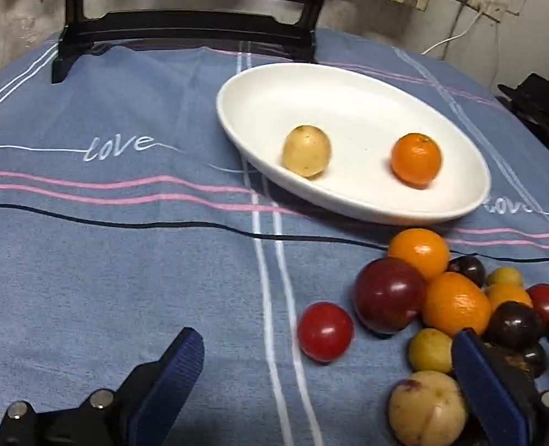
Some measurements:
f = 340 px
Q1. Find the real distance, not the image one, between the spot at (242, 201) and the spot at (478, 307). Round it.
A1. roughly 16cm

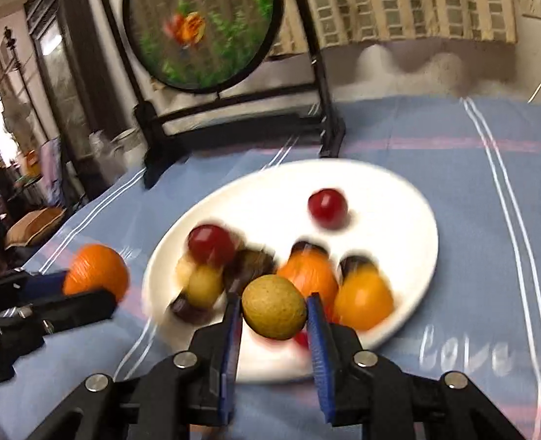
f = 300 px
Q2. Find the real distance, not the image one, between the spot at (52, 129) and the spot at (133, 360). Round it.
A2. roughly 206cm

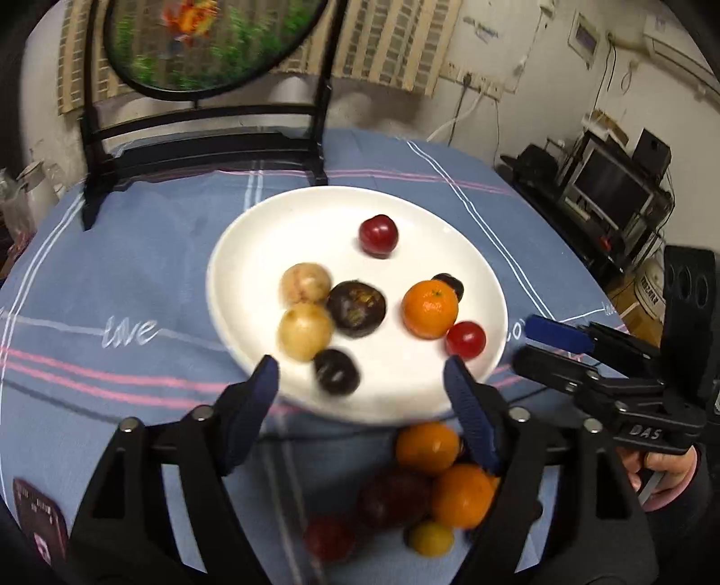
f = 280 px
Q3. Find the real distance, not the image one, between the spot at (465, 412) and the spot at (532, 82). Round it.
A3. roughly 147cm

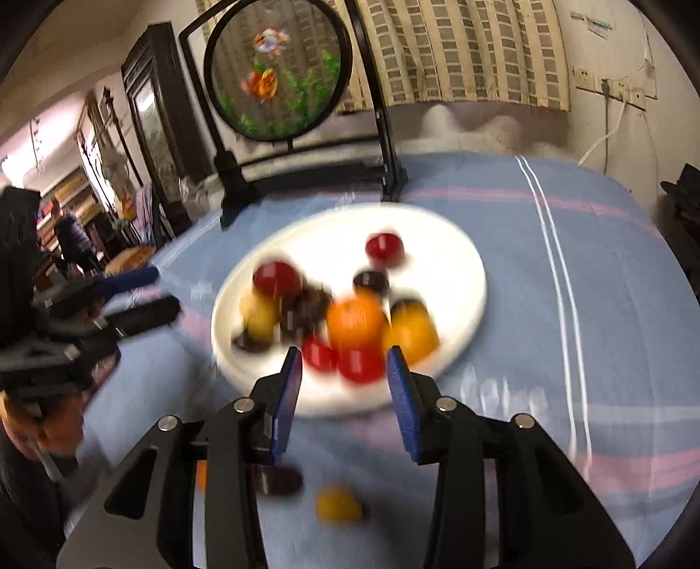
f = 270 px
Q4. Find the real distance, not the image one, between the spot at (450, 380) and the spot at (341, 203). Round it.
A4. roughly 34cm

